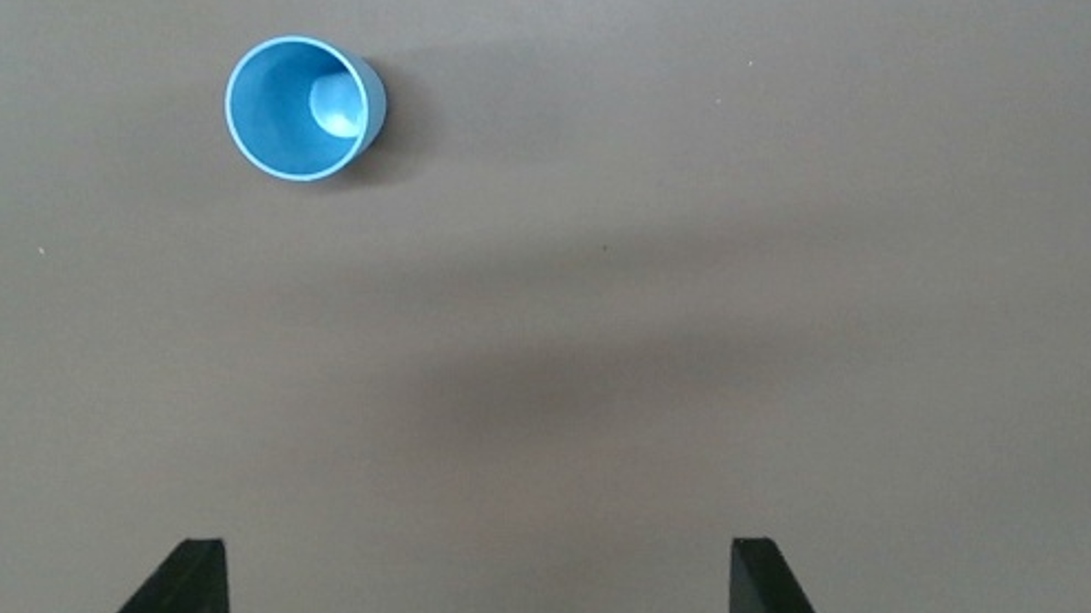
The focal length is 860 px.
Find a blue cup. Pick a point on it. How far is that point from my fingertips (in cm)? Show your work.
Where the fingertips would meet: pixel (482, 557), depth ≈ 16.4 cm
Blue cup: pixel (305, 104), depth ≈ 54.8 cm
Ahead = object depth − fingertip depth = 54.8 − 16.4 = 38.4 cm
Right of the fingertips ≈ -13.8 cm
Down from the fingertips ≈ -14.5 cm
Straight-line distance = √(ahead² + right² + down²) = √(38.4² + (-13.8)² + (-14.5)²) = 43.3 cm
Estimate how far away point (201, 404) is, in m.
0.602
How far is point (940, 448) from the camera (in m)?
0.592
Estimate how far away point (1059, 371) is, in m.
0.578
